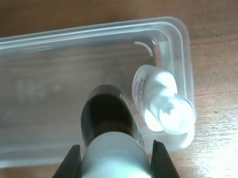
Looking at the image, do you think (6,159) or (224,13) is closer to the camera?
(224,13)

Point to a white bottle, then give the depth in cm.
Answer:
(160,99), 19.7 cm

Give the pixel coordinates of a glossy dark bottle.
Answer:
[108,119]

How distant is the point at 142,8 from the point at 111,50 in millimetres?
73

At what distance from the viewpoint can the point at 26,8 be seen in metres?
0.287

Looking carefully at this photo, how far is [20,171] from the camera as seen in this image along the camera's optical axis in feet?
1.086

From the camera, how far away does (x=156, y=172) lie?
6.9 cm

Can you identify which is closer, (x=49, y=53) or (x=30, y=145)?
(x=49, y=53)

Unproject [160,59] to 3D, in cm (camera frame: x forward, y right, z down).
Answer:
(30.3, 5.8, -4.2)

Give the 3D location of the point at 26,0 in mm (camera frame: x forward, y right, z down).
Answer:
(285, -133, -127)

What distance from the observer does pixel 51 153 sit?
0.326 meters

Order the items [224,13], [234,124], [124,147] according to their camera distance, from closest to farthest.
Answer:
[124,147] → [224,13] → [234,124]

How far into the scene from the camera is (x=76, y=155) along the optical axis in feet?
0.258

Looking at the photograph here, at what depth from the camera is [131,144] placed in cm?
8.4

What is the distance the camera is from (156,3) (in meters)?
0.288

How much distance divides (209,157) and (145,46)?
192mm

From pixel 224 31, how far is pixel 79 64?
208 mm

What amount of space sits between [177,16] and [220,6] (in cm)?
5.8

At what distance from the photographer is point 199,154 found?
32.9 cm
